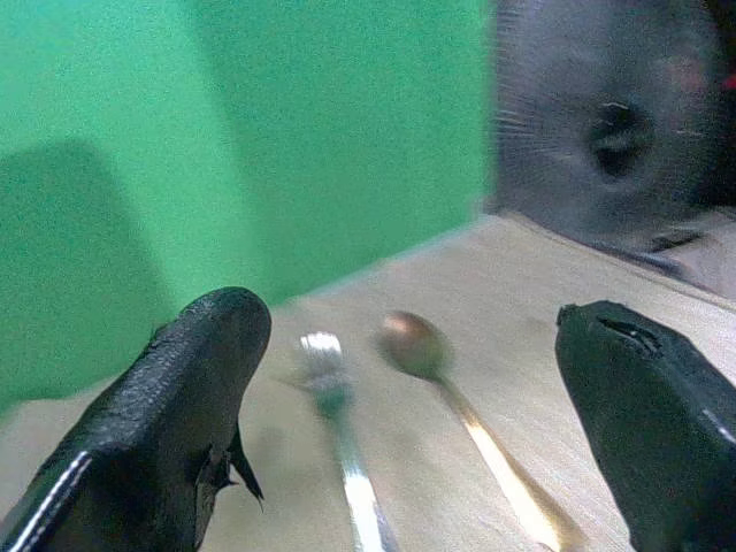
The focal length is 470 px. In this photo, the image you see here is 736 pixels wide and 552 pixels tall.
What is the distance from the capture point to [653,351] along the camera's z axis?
0.072 metres

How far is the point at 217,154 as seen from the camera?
14.25 inches

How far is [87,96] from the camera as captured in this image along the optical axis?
1.023 ft

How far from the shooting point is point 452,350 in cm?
34.6

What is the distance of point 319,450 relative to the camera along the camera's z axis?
0.287 meters

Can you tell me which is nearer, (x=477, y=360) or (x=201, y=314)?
(x=201, y=314)

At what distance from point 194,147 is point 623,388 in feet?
1.136

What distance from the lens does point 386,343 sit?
1.192 feet

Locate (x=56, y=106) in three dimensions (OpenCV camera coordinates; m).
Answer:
(-0.206, -0.111, 0.306)

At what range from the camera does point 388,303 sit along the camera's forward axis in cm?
41.2

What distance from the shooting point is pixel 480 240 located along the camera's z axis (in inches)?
18.88

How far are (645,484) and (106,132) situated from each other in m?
0.363

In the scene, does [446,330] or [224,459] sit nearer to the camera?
[224,459]

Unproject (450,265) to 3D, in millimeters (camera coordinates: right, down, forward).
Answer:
(77, -9, 451)

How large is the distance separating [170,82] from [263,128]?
7.3 centimetres

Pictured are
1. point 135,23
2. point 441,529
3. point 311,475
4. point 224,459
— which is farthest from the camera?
point 135,23

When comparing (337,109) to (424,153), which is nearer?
(337,109)

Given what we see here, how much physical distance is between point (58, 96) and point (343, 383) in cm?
27.0

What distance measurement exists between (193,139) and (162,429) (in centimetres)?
33.2

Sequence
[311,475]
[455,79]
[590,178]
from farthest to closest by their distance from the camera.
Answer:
[590,178], [455,79], [311,475]

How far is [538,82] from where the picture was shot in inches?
22.58

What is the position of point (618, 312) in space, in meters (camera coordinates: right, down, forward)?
(0.046, 0.007, 0.086)
